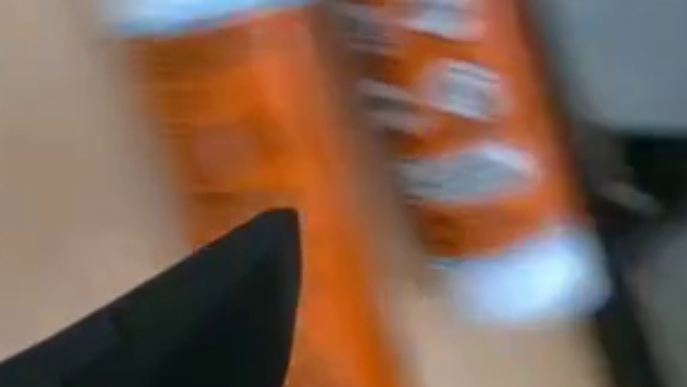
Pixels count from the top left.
* **the spot at pixel (121, 342) depth from viewpoint:** 2.7in.
* **line length the spot at pixel (13, 304) to the spot at pixel (671, 37):** 53.3in.
* **range delta the spot at pixel (34, 316) minus the spot at pixel (183, 323):** 5.8in.
* **depth at the spot at pixel (13, 304):** 8.7in.
* **depth at the spot at pixel (404, 42):** 8.6in.
* **distance the spot at pixel (121, 342) to the spot at pixel (404, 42):** 6.4in.
